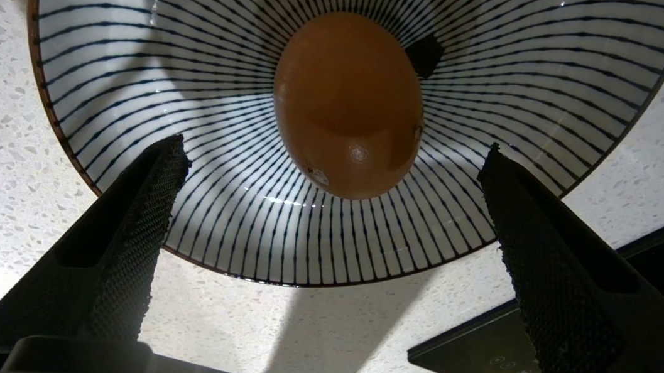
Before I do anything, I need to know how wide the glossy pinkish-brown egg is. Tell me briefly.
It's about 4.1 cm across.
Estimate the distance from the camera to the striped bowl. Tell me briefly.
Depth: 12.6 cm.
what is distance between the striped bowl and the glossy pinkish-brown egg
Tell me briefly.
Roughly 6.7 cm.
